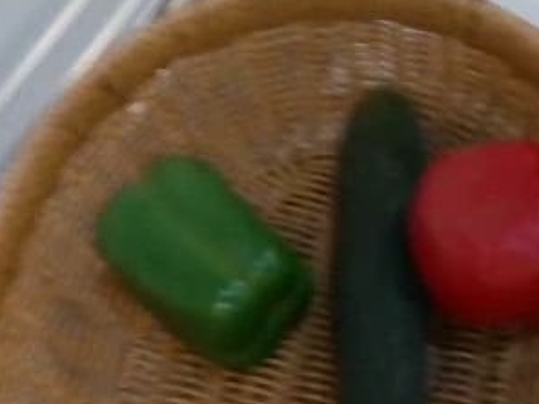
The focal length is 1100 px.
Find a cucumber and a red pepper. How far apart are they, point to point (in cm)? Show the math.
Cucumber: pixel (377, 293), depth ≈ 43.8 cm
Red pepper: pixel (490, 230), depth ≈ 42.0 cm
Difference in the image plane ≈ 4.9 cm
Depth difference = 43.8 - 42.0 = 1.8 cm
Total distance = √(difference in the image plane² + depth difference²) = √(4.9² + 1.8²) = 5.2 cm
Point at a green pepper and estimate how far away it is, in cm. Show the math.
Position in the image: (188, 246)
Edge pixels: (129, 185), (280, 341)
Apparent size = √((280 - 129)² + (341 - 185)²) = 217 px
Physical size ≈ 8.9 cm
Depth = focal length · physical size / apparent size = 1100 · 8.9 / 217 = 45.1 cm
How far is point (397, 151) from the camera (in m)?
0.48
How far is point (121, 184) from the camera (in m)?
0.50
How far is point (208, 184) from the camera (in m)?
0.46
